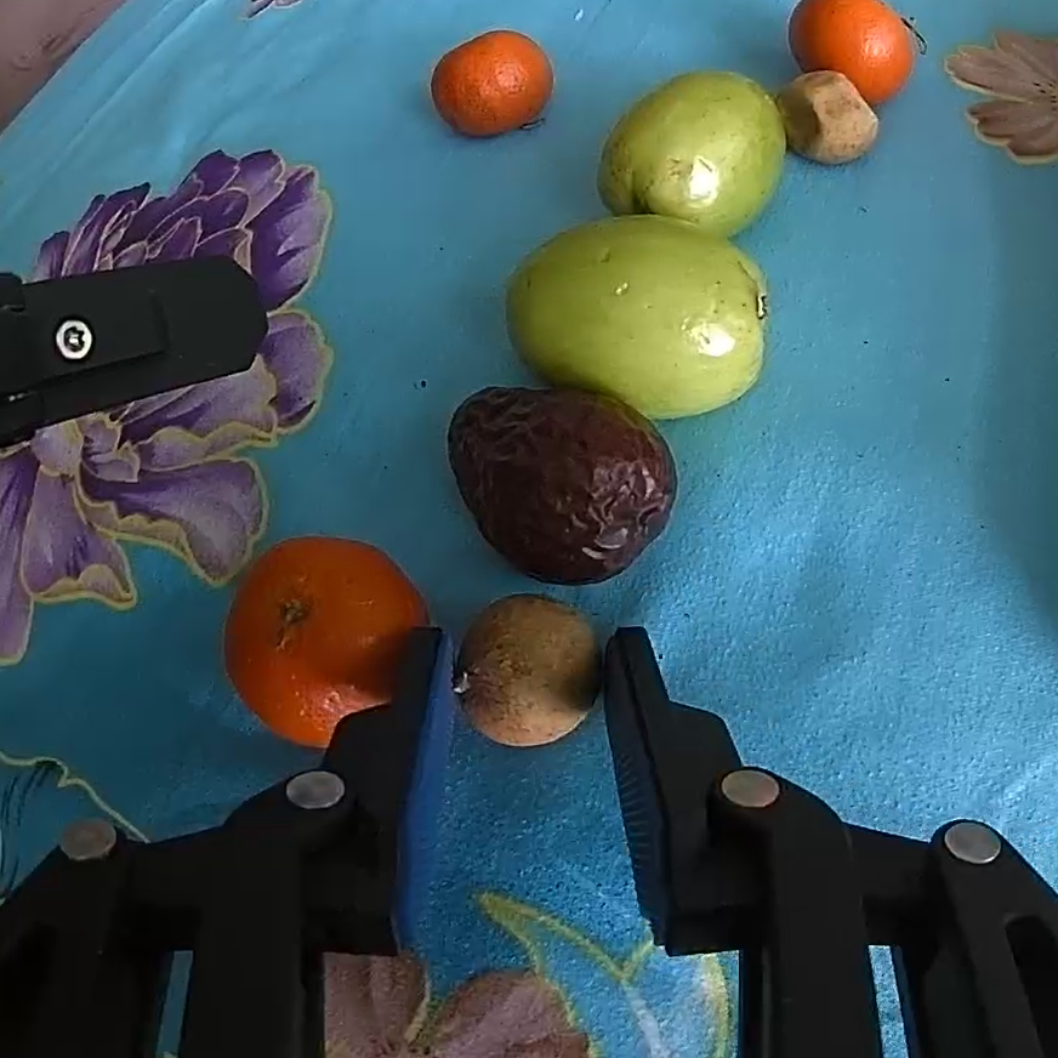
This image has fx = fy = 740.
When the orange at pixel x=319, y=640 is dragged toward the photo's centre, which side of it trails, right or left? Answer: Left.
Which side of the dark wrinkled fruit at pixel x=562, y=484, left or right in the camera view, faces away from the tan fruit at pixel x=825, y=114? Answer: Left.
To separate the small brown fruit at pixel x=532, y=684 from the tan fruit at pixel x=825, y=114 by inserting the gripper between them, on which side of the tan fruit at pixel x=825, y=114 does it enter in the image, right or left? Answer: Left.
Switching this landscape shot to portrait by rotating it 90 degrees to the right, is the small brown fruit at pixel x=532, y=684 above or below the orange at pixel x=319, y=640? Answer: Below.
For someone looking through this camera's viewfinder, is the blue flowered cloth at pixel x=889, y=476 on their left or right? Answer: Right.
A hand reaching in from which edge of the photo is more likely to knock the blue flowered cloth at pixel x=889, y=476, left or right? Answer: Right.
